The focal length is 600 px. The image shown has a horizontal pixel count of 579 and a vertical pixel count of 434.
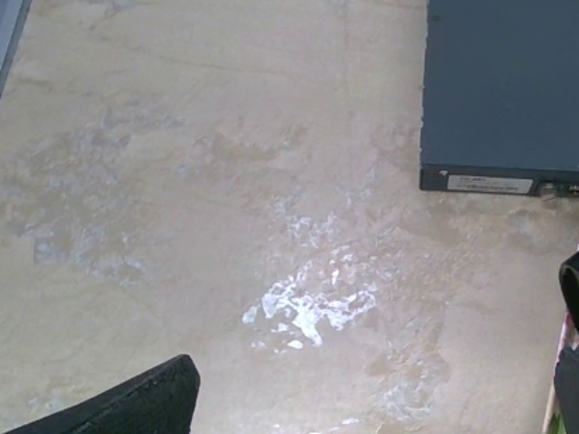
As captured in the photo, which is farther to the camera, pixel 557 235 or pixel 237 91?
pixel 237 91

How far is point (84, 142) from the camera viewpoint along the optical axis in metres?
0.433

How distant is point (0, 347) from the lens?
390mm

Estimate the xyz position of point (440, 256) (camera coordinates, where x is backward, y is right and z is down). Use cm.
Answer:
(-35.8, 9.2, 2.4)

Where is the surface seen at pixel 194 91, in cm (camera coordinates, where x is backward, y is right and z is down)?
(-43.2, -6.1, -8.3)

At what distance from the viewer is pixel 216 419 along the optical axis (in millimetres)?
349

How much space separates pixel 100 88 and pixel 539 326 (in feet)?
1.076

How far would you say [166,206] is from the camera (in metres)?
0.405

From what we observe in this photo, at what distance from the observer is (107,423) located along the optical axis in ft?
0.354

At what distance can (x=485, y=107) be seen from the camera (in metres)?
0.339

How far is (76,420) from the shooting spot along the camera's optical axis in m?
0.104

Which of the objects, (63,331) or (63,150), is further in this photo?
(63,150)

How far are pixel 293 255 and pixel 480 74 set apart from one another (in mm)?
156

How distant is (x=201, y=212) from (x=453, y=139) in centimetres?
16.4

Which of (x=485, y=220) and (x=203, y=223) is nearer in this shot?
(x=485, y=220)

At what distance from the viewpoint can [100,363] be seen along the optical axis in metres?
0.375

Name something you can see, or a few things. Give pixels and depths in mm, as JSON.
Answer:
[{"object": "flat dark box", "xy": [544, 58], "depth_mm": 343}]

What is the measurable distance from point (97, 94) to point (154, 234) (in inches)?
4.43
